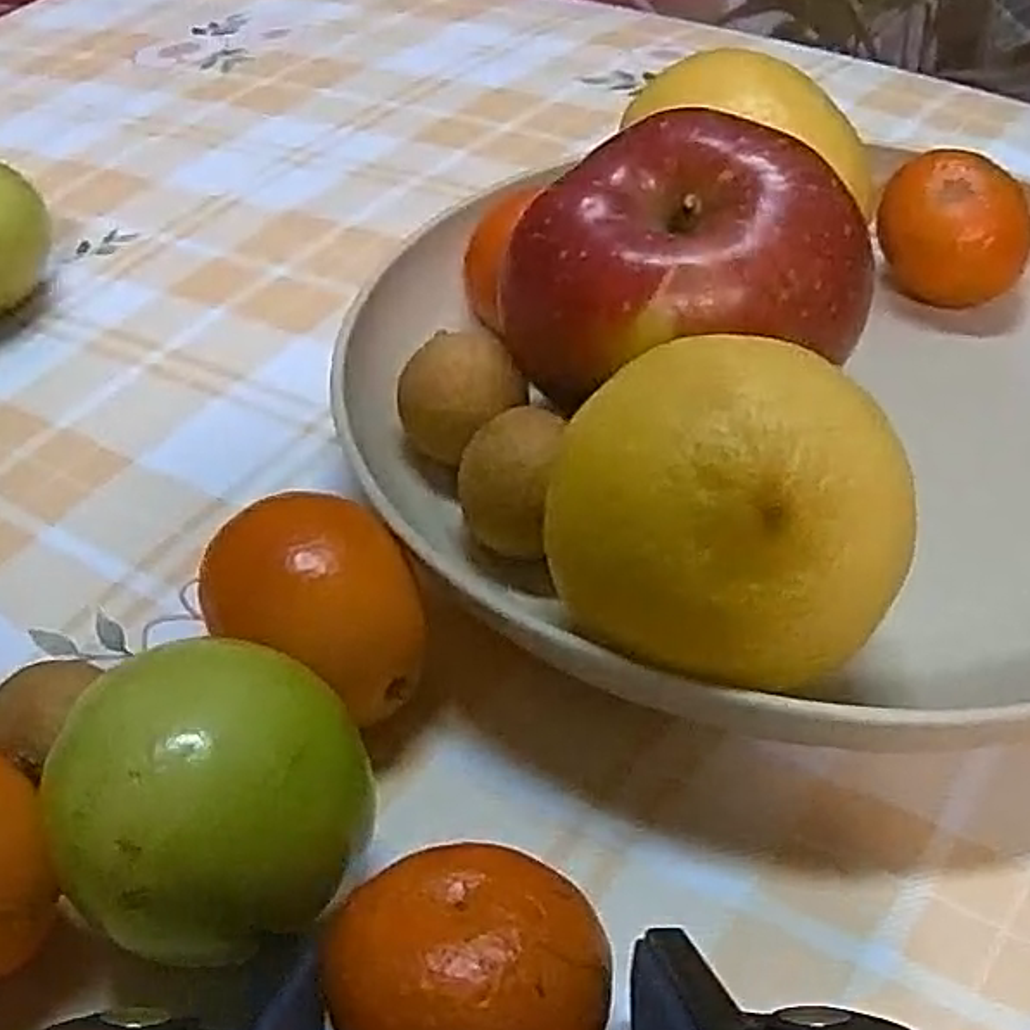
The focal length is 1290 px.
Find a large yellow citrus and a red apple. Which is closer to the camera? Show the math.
Large yellow citrus: pixel (731, 514), depth ≈ 16.9 cm
Red apple: pixel (688, 254), depth ≈ 20.9 cm
Compare the depths: 16.9 < 20.9
Closer to the camera: large yellow citrus
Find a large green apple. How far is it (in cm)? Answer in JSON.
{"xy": [204, 802], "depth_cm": 15.8}
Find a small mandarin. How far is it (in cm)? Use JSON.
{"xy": [956, 228], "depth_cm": 26.8}
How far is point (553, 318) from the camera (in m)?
0.222
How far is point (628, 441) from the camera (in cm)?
17.8
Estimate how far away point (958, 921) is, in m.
0.180
